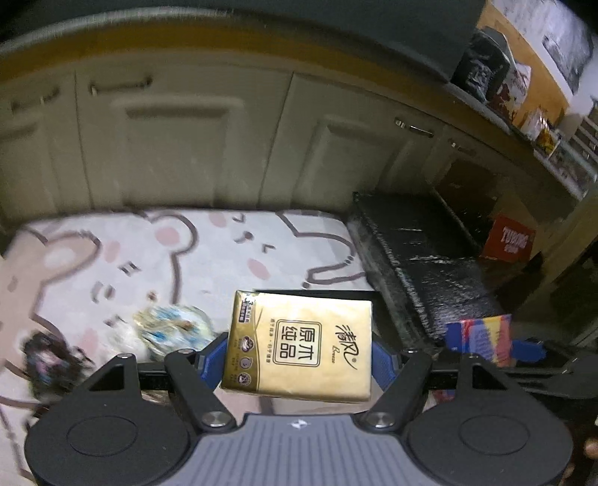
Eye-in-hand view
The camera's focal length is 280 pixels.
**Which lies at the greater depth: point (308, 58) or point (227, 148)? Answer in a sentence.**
Point (227, 148) is the more distant one.

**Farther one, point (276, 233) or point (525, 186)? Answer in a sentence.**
Point (525, 186) is farther.

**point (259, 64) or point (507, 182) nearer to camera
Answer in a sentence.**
Point (259, 64) is closer to the camera.

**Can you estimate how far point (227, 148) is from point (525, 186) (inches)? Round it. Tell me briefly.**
Just about 38 in.

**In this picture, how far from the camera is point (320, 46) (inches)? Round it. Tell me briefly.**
Close to 12 in.

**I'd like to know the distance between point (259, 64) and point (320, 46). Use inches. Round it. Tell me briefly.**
Close to 4 in.

